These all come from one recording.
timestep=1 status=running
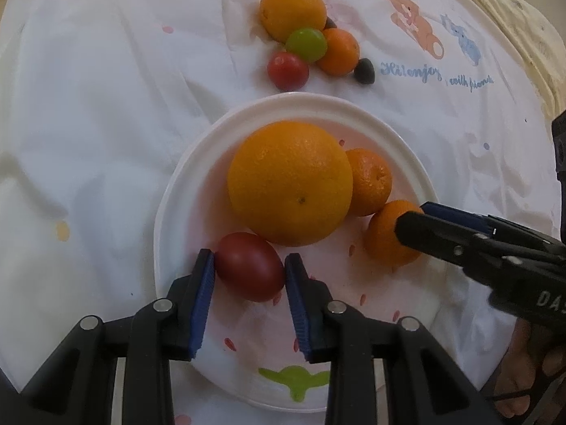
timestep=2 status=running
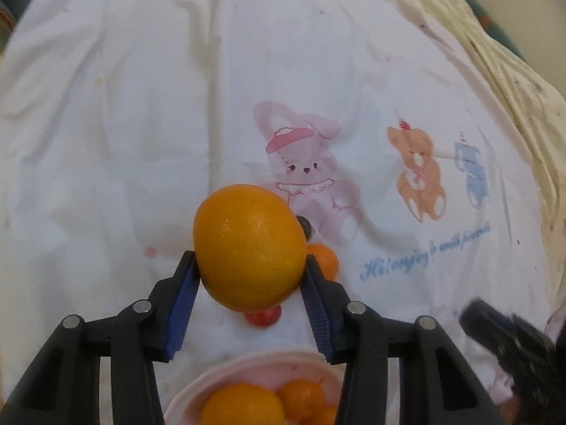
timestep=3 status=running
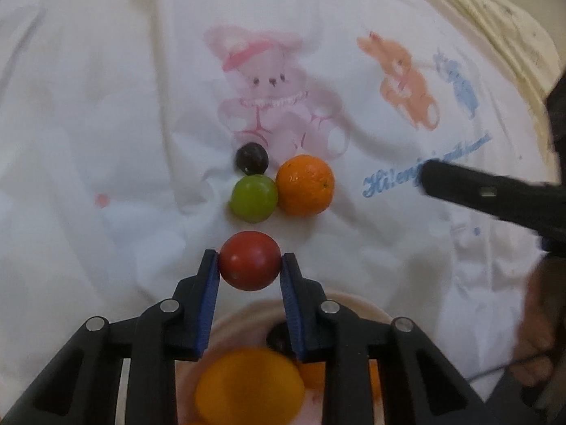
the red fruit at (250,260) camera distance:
4 inches
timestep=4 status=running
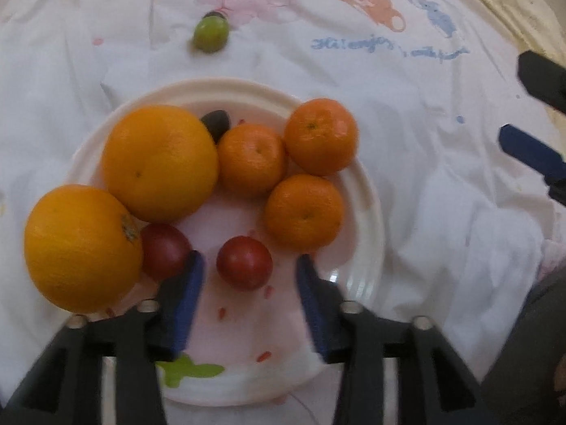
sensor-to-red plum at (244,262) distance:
5 inches
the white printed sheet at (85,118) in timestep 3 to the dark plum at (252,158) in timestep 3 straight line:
5 inches
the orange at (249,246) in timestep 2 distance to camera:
4 inches
